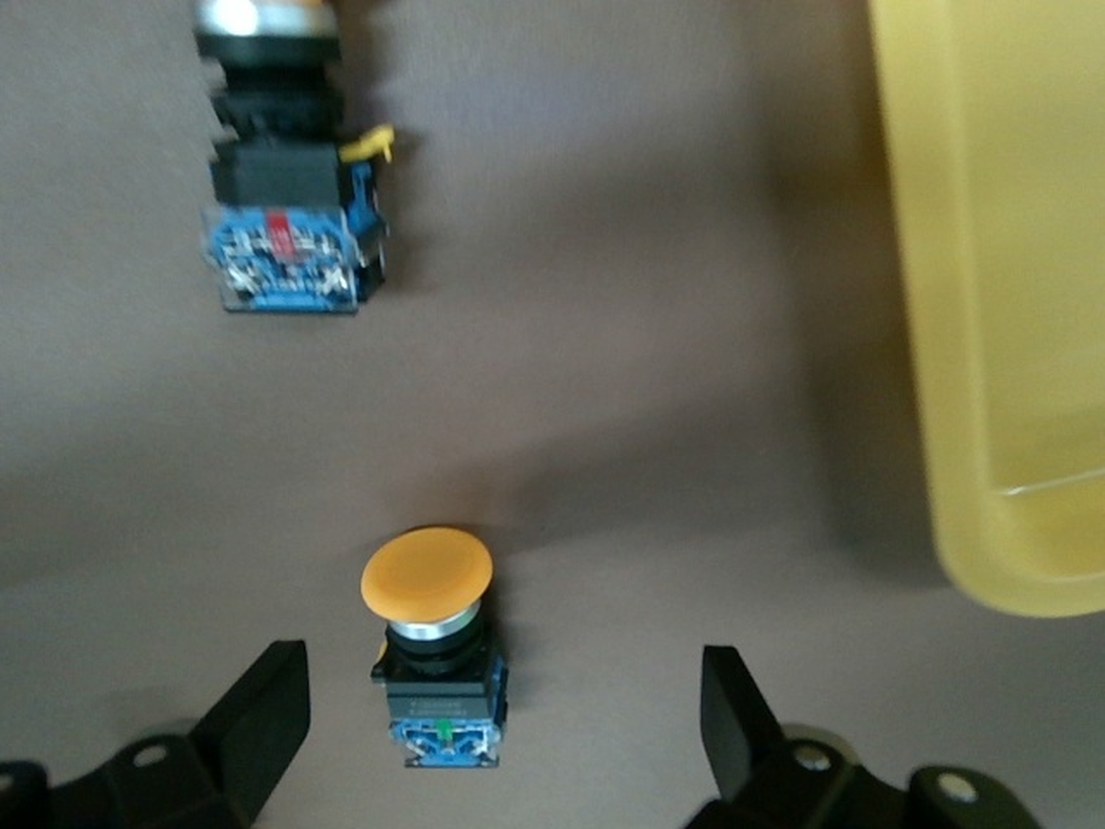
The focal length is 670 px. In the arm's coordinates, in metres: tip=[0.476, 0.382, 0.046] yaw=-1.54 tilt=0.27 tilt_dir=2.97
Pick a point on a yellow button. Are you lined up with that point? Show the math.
Yellow button: at (432, 570)
Spot straight below the gripper: (531, 536)
Error right in the picture ~ -0.028 m
Error up in the picture ~ 0.001 m
Picture right, in the arm's axes = (cos(yaw), sin(yaw)) = (cos(-1.54), sin(-1.54)) = (0.031, -1.000)
Picture up, in the arm's axes = (-sin(yaw), cos(yaw)) = (1.000, 0.031)
Move = error right * picture right + error up * picture up = -0.028 * (0.031, -1.000) + 0.001 * (1.000, 0.031) = (0.000, 0.028) m
Target = tip + move = (0.476, 0.382) + (0.000, 0.028) = (0.476, 0.410) m
Length of the move = sqrt(0.000**2 + 0.028**2) = 0.028 m
Lined up (within 0.02 m)? 0.028 >= 0.02, so no
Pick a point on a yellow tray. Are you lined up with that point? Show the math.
Yellow tray: at (991, 87)
Spot straight below the gripper: (531, 536)
Error right in the picture ~ 0.114 m
Error up in the picture ~ 0.130 m
Picture right, in the arm's axes = (cos(yaw), sin(yaw)) = (cos(-1.54), sin(-1.54)) = (0.031, -1.000)
Picture up, in the arm's axes = (-sin(yaw), cos(yaw)) = (1.000, 0.031)
Move = error right * picture right + error up * picture up = 0.114 * (0.031, -1.000) + 0.130 * (1.000, 0.031) = (0.134, -0.110) m
Target = tip + move = (0.476, 0.382) + (0.134, -0.110) = (0.610, 0.272) m
Length of the move = sqrt(0.134**2 + (-0.110)**2) = 0.173 m
Lined up (within 0.02 m)? 0.173 >= 0.02, so no
